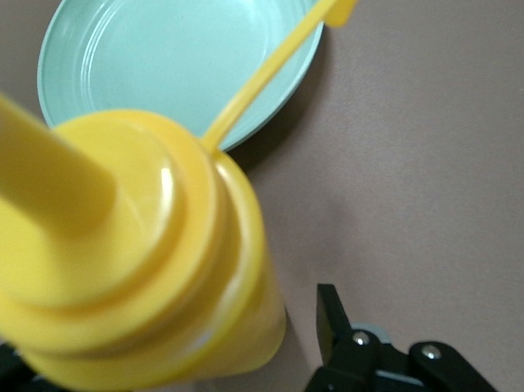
1. How far across, left or right, is the mint green plate at (x=166, y=25) from the jaws in cm?
Left 6.0 centimetres.
2. What's the left-right and up-down distance between where the gripper is pointing and the yellow squeeze bottle at (x=117, y=261) in cm?
Left 1.4 centimetres / up 5.6 centimetres.
3. Given the gripper's current pointing direction, how far ahead of the fingertips is the mint green plate at (x=166, y=25) in cm?
11.7 centimetres.
4. In the image seen by the wrist camera, must the arm shift upward or downward to aim at the mint green plate at (x=166, y=25)?
Up.
